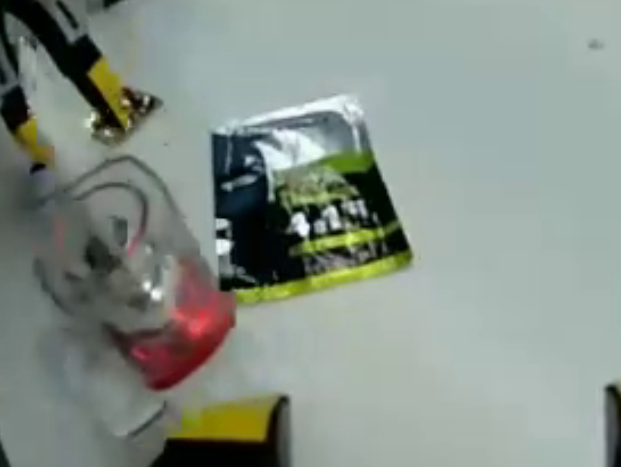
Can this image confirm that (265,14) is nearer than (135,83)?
No

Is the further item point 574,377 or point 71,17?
point 71,17

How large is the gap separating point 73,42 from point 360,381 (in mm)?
281

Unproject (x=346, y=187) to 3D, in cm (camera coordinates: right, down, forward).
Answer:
(2.4, -3.0, 31.3)

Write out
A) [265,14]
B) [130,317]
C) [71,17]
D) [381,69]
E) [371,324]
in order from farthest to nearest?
[265,14]
[381,69]
[71,17]
[371,324]
[130,317]

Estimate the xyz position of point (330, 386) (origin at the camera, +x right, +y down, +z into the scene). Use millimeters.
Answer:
(7, 79, 242)

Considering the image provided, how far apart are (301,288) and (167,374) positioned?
0.152 metres

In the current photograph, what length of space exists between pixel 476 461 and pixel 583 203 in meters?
0.183

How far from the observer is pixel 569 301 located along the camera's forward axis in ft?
0.796

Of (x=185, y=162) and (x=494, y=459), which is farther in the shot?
(x=185, y=162)

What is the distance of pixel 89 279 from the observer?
106 millimetres

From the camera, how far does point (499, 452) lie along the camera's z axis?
0.205m

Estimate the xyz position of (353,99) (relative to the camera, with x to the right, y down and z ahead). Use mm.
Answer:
(32, -106, 368)

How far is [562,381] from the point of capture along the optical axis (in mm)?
218

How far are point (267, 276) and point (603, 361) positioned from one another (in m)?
0.197

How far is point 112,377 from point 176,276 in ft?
0.175

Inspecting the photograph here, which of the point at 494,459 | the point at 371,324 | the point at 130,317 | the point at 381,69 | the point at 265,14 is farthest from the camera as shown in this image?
the point at 265,14

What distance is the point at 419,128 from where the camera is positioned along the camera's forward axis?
13.31 inches

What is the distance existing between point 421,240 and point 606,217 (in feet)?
0.411

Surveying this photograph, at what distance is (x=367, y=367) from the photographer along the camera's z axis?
0.800ft

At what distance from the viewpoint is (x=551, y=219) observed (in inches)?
10.86

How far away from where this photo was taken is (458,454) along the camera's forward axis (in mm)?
209

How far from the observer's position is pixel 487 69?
371 mm
